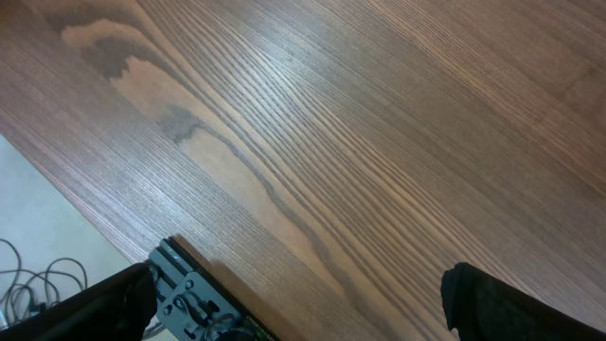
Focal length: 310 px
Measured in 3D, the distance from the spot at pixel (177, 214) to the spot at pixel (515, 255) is 38 cm.
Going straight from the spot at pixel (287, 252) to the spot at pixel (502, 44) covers 34 cm.
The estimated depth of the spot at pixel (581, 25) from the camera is 34 cm.
